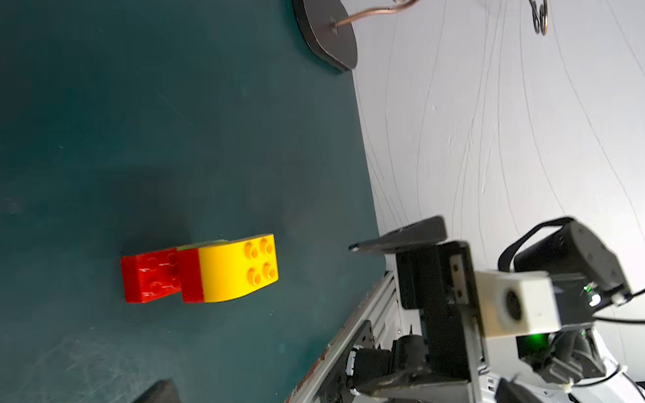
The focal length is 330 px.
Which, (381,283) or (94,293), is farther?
(381,283)

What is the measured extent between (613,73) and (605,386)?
487mm

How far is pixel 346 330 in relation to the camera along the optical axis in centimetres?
52.0

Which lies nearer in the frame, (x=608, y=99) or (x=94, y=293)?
(x=94, y=293)

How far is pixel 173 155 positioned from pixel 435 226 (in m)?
0.226

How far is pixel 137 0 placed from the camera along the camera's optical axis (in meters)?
0.277

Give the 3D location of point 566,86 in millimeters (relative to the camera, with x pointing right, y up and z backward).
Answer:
(446, 196, -583)

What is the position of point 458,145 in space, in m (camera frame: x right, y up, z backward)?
(0.281, 0.107, -0.667)

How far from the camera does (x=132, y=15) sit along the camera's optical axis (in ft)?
0.894

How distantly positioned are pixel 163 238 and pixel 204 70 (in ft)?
0.522

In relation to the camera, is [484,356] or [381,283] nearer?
[484,356]

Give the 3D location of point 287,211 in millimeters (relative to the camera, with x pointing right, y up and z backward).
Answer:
(-44, -13, -422)

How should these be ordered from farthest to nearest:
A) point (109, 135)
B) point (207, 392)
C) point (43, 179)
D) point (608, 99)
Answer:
point (608, 99) > point (207, 392) > point (109, 135) > point (43, 179)

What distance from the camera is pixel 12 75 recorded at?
0.200 meters

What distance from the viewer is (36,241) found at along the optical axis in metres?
0.198

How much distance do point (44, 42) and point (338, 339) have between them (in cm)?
45.0

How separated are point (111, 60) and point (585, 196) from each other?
0.732 meters

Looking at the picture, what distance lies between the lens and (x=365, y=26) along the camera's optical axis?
71.7 cm

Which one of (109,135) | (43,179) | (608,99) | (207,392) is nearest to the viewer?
(43,179)

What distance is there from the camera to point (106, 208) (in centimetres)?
23.4

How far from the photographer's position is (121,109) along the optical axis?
0.832ft

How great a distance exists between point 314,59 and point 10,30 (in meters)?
0.404

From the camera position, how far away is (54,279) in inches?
7.97
